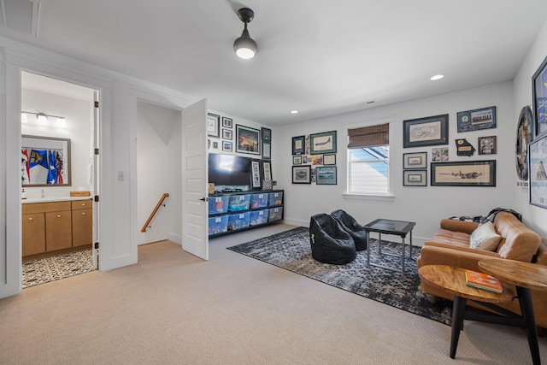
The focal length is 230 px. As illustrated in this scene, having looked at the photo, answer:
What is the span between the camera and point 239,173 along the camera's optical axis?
5.30m

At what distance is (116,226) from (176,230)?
1.34m

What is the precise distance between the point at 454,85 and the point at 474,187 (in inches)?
63.8

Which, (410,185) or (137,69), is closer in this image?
(137,69)

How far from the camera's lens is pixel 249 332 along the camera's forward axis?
6.05 ft

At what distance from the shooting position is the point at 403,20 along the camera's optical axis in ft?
6.84

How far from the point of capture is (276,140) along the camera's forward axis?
20.7 ft

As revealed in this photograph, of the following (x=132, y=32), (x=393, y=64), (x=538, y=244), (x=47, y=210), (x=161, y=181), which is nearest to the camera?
(x=538, y=244)

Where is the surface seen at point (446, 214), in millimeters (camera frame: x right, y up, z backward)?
(2906, -545, -3902)

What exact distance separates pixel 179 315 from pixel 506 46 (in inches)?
170

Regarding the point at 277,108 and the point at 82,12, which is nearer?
the point at 82,12

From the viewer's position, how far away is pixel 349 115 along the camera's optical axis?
501 centimetres

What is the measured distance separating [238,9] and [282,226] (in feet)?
15.1

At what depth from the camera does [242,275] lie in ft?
9.58

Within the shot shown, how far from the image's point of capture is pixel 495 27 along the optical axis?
2.19 meters

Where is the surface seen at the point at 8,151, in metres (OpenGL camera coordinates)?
(-2.73, 0.32, -2.39)

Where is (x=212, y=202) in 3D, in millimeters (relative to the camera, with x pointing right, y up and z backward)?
(-1156, -372, -4395)

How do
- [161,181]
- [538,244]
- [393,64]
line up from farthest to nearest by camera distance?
[161,181]
[393,64]
[538,244]

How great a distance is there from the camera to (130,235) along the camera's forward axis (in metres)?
3.28

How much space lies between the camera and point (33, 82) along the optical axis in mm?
3471

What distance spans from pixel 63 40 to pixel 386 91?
4.26m

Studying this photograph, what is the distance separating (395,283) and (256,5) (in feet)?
10.2

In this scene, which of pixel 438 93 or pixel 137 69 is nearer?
pixel 137 69
